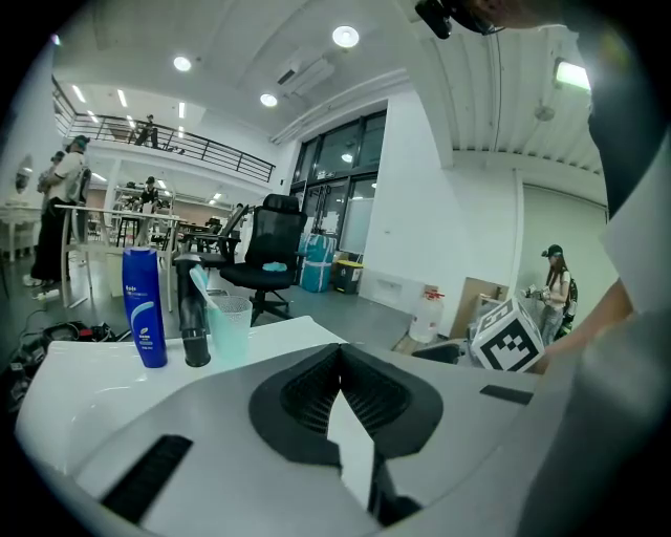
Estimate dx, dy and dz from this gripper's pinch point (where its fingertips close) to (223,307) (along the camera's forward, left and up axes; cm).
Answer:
(13.8, 21.5, -2.1)

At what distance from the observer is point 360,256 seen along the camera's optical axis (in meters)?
3.079

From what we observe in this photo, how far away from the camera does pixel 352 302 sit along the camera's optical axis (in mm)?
2243

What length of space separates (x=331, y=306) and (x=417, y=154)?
2.790m

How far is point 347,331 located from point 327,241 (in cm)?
132.7

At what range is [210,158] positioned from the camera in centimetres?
330.4

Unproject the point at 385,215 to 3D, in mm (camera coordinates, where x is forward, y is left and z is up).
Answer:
(2540, -816, 877)

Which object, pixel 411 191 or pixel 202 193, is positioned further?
pixel 202 193

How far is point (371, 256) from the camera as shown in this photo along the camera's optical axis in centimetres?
267.3

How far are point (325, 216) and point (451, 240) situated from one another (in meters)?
2.807

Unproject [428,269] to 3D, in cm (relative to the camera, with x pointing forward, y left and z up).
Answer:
(209.4, -131.4, -2.5)

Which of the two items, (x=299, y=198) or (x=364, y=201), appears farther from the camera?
(x=299, y=198)

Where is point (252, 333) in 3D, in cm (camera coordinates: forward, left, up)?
(32.4, 19.6, -15.2)

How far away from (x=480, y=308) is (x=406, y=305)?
3.302 feet

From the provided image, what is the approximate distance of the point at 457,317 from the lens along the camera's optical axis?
177.3cm

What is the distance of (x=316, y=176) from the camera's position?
4.007m

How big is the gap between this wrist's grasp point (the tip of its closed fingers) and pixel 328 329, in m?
1.365

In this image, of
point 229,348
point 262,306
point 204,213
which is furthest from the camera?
point 204,213

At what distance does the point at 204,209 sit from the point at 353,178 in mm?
6019

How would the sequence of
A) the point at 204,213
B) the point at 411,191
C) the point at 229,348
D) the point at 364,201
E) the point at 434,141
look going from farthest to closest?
the point at 204,213 > the point at 364,201 > the point at 411,191 > the point at 434,141 > the point at 229,348

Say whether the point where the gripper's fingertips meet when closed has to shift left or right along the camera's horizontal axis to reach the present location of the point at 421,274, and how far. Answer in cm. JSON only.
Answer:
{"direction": "right", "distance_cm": 123.4}

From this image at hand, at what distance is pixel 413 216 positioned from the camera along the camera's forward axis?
7.370 ft

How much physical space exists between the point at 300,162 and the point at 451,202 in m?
4.635

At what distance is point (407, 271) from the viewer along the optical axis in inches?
90.12

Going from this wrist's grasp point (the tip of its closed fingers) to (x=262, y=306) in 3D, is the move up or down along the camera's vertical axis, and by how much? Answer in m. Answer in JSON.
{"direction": "down", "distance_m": 0.264}

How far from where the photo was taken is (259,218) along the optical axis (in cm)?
131.9
